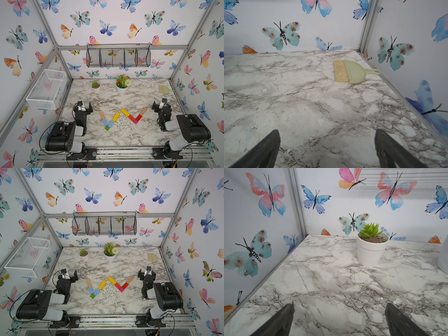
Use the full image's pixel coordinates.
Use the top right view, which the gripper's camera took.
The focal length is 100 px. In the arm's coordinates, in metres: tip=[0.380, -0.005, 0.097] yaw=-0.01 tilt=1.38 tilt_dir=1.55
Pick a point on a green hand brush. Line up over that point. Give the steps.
Green hand brush: at (350, 71)
Where the gripper would land: (322, 165)
Error right in the picture: about 0.086 m
Error up in the picture: about 0.224 m
Picture right, in the arm's axes = (cos(yaw), sin(yaw)) = (cos(-0.01), sin(-0.01)) = (1.000, -0.010)
Picture up, in the arm's axes = (-sin(yaw), cos(yaw)) = (0.010, 1.000)
Move = error right * picture right + error up * picture up = 0.086 * (1.000, -0.010) + 0.224 * (0.010, 1.000) = (0.088, 0.223) m
New position = tip + move = (0.380, -0.005) + (0.088, 0.223) = (0.468, 0.218) m
Distance to move = sqrt(0.088^2 + 0.223^2) = 0.240 m
Lined up before the move (within 0.02 m)? 0.240 >= 0.02, so no
